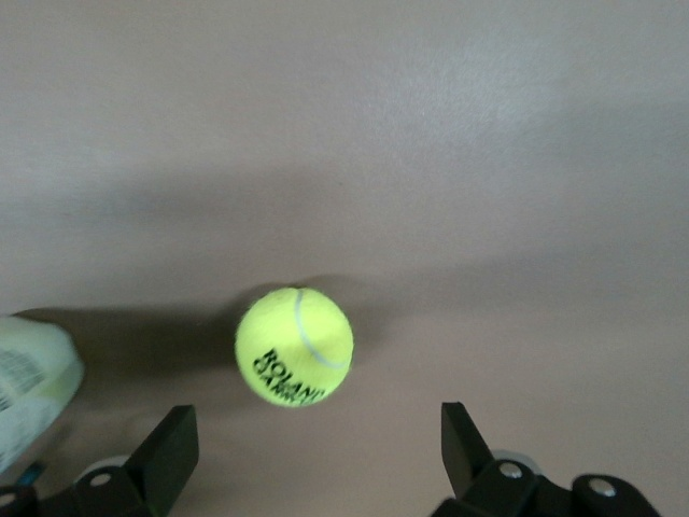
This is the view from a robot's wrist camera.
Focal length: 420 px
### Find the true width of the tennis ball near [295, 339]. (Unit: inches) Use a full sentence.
The real-world width of the tennis ball near [295, 339] is close to 2.6 inches.

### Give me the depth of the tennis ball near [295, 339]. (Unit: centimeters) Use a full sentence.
The tennis ball near [295, 339] is at a depth of 22.0 centimeters.

